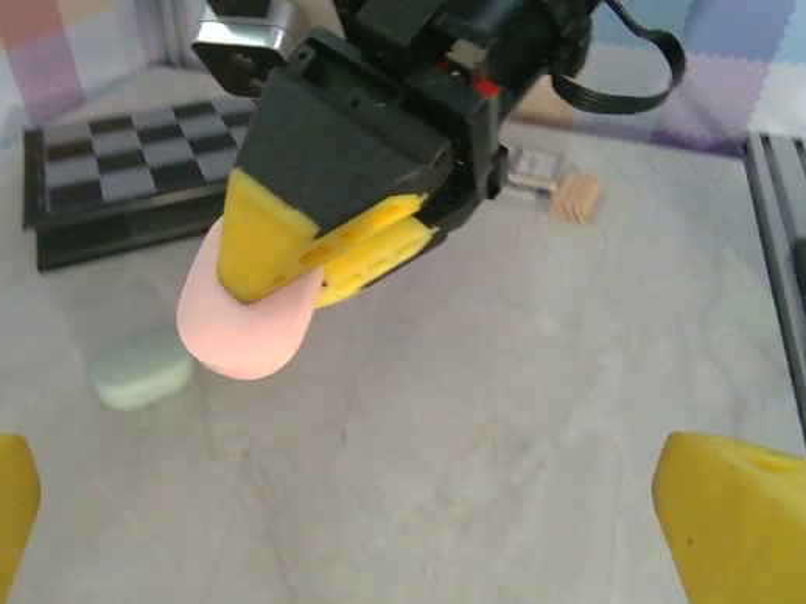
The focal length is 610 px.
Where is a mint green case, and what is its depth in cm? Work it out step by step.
Position in the image: (142, 372)
Opposite edges: (129, 338), (156, 401)
Size in pixels = sqrt((156 - 129)**2 + (401 - 338)**2) = 69 px
Real size ~ 4.1 cm
Depth = focal length * real size / size in pixels = 610 * 4.1 / 69 = 36.2 cm
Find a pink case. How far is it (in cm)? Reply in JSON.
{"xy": [248, 323], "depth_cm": 18.9}
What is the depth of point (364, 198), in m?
0.173
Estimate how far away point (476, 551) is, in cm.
28.6
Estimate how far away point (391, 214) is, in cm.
18.5
